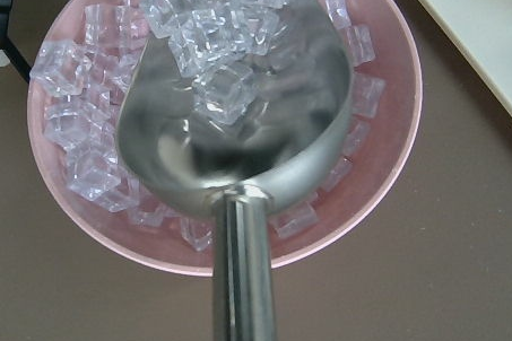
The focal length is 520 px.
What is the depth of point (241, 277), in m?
0.121
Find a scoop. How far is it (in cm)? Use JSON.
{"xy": [235, 177], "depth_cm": 14.3}
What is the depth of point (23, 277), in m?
0.333
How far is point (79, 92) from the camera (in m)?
0.293
